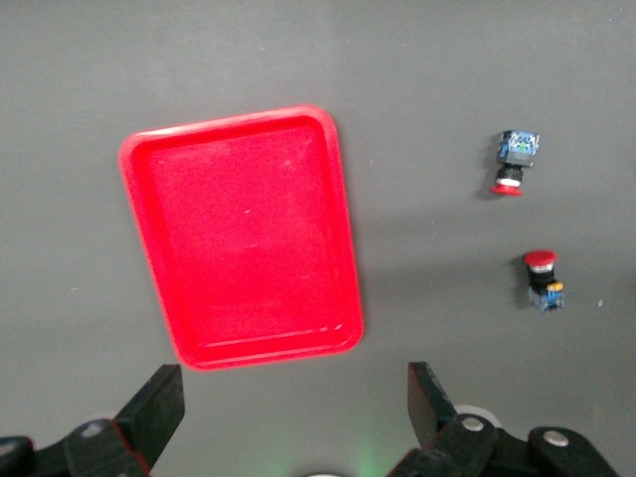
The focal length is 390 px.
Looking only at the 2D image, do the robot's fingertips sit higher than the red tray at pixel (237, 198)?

no

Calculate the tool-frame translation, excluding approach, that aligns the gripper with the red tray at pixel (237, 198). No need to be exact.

10 cm to the left and 9 cm up

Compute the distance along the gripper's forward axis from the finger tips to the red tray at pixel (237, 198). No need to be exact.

35 cm

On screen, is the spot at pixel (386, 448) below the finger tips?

yes

